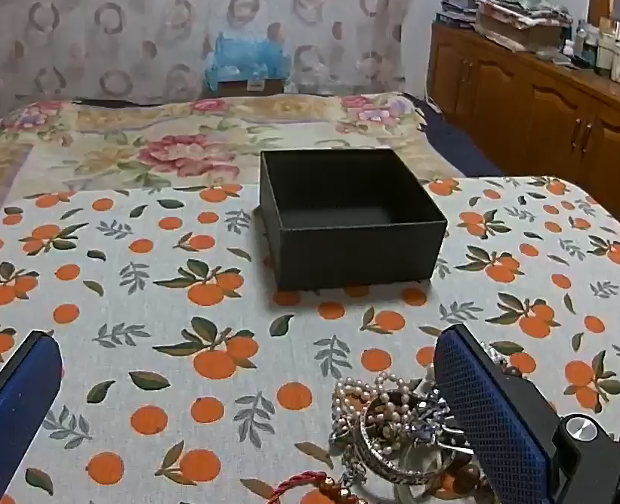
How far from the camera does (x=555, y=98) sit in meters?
1.497

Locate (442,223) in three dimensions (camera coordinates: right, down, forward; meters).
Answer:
(0.099, -0.020, 0.339)

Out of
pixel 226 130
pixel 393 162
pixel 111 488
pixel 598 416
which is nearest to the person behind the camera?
pixel 111 488

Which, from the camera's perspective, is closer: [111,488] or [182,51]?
[111,488]

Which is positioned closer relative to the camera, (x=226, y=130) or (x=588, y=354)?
(x=588, y=354)

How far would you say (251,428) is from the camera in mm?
253

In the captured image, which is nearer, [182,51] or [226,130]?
[226,130]

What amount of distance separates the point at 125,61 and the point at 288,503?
214.0 centimetres

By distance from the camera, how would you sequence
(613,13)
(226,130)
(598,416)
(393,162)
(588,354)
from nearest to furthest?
(598,416), (588,354), (393,162), (226,130), (613,13)

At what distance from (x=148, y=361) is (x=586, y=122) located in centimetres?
161.1

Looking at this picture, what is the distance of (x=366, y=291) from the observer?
1.173 feet

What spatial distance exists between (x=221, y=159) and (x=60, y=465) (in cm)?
102.3

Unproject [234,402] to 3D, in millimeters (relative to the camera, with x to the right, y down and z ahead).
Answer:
(-43, 91, 267)

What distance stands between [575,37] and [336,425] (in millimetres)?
2065

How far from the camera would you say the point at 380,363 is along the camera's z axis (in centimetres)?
30.1

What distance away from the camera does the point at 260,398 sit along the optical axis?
0.271 meters

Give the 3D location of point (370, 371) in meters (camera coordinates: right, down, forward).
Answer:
(0.040, 0.078, 0.295)

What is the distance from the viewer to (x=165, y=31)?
1.890 meters

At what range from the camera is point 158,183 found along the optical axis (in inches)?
40.49

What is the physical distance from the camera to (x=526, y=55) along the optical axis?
160.2cm

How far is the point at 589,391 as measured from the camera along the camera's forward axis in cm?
28.3

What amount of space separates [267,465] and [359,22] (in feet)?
7.280

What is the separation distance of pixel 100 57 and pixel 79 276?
6.363 feet
